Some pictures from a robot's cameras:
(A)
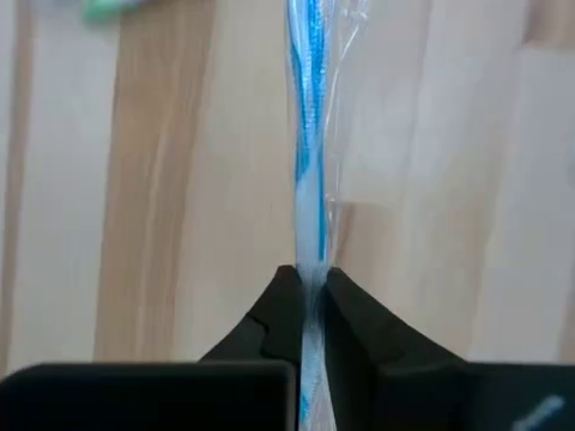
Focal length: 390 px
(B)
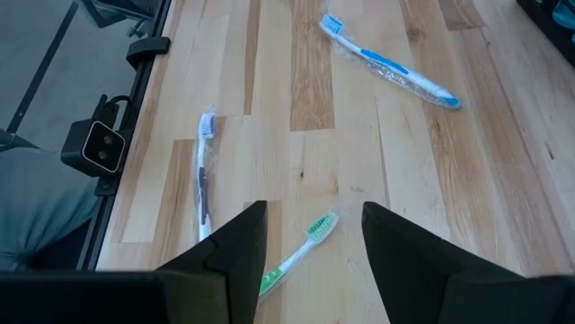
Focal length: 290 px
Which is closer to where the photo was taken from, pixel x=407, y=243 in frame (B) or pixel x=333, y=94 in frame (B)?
Pixel x=407, y=243 in frame (B)

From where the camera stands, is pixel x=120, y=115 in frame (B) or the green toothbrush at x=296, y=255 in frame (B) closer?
The green toothbrush at x=296, y=255 in frame (B)

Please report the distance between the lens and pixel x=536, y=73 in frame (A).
17.8 cm

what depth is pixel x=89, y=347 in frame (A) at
17.4 cm

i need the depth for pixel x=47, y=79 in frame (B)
165.6 cm

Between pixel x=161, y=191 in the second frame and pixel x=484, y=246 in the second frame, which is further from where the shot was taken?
Pixel x=161, y=191 in the second frame

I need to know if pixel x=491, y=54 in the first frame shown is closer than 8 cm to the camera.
No

